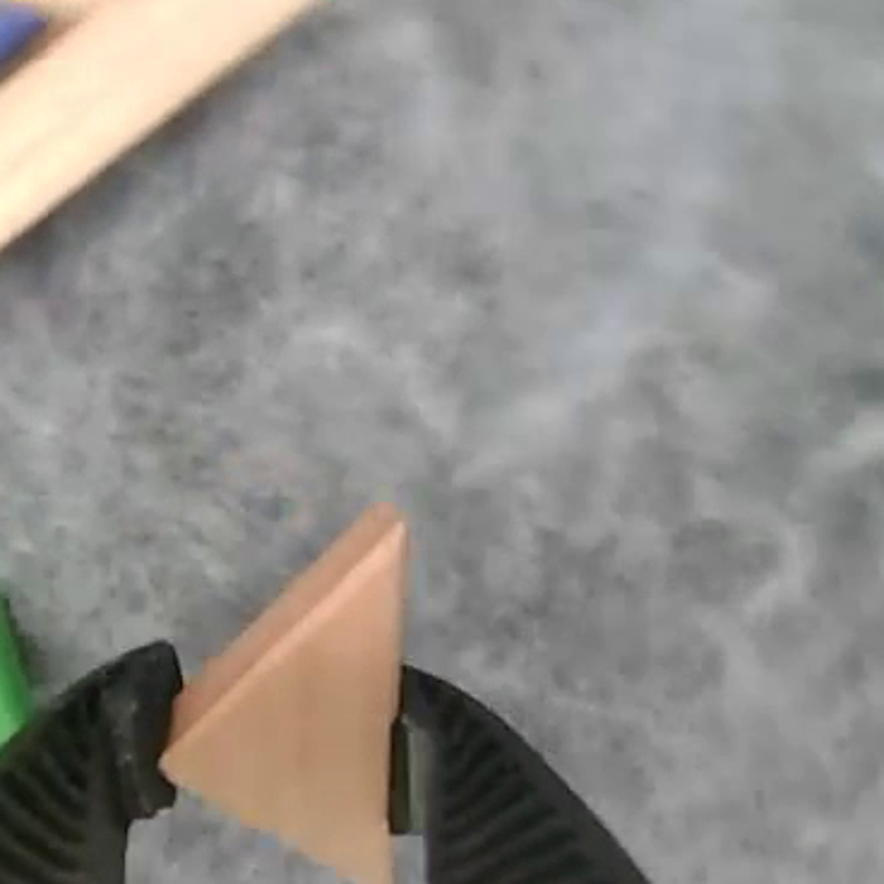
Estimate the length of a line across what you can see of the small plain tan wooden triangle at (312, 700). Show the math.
Real size: about 2.5 cm
Opposite edges: (179, 695), (399, 704)
Size in the image = sqrt((399 - 179)^2 + (704 - 695)^2) = 220 px
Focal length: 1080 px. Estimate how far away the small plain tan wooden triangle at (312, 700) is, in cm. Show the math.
Depth = focal length * real size / size in the image = 1080 * 2.5 / 220 = 12.3 cm
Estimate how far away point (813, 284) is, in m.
0.125
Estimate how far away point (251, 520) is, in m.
0.128
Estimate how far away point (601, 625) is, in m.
0.140
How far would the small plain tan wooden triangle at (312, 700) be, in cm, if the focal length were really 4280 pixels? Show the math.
Depth = focal length * real size / size in the image = 4280 * 2.5 / 220 = 48.6 cm
